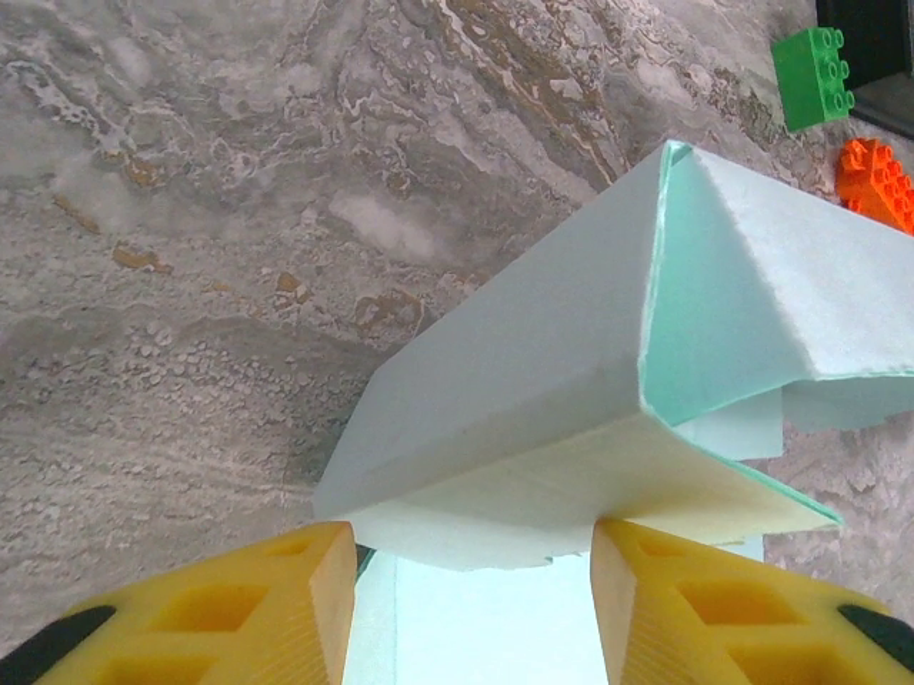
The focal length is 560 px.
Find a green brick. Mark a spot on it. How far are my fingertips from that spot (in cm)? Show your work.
Where the fingertips would meet: at (471, 554), depth ≈ 9.3 cm
Green brick: at (810, 70), depth ≈ 28.9 cm
Forward = object depth − fingertip depth = 28.9 − 9.3 = 19.6 cm
Right of the fingertips ≈ 17.9 cm
Down from the fingertips ≈ -17.7 cm
Distance = √(forward² + right² + down²) = √(19.6² + 17.9² + (-17.7)²) = 31.9 cm
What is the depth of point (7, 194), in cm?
11.2
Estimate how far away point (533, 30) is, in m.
0.198
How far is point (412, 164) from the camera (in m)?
0.167
